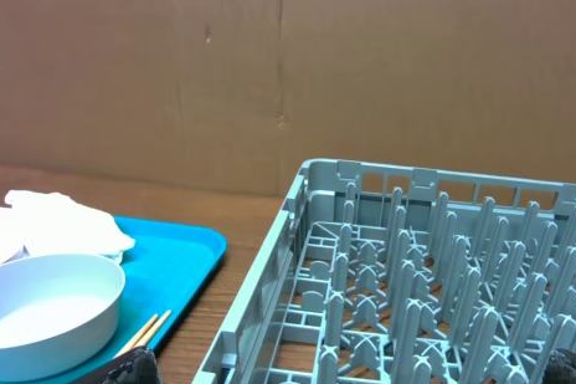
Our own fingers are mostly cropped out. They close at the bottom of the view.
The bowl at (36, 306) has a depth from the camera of 34.5 centimetres.
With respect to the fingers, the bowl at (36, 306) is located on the left.
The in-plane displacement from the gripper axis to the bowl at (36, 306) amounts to 27.1 centimetres to the left and 13.8 centimetres down.
